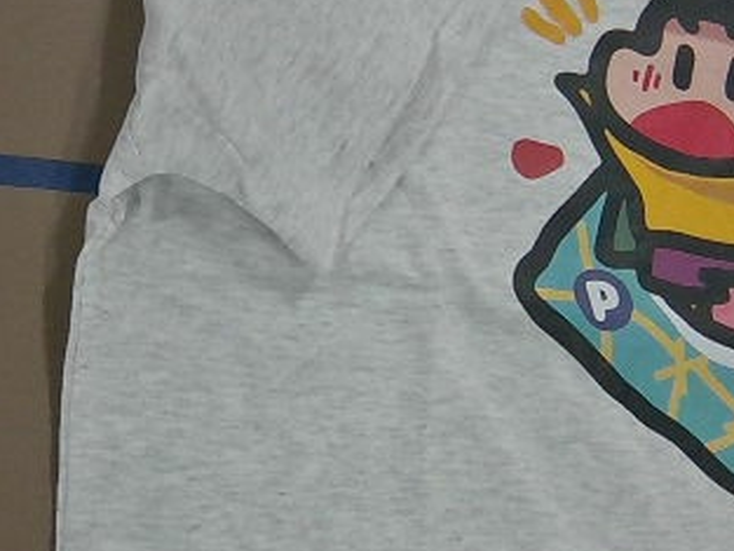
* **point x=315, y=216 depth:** 37.5cm
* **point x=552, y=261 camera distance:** 41.6cm
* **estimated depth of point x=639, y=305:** 42.9cm
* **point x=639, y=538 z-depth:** 41.3cm
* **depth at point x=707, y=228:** 45.1cm
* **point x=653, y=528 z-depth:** 41.6cm
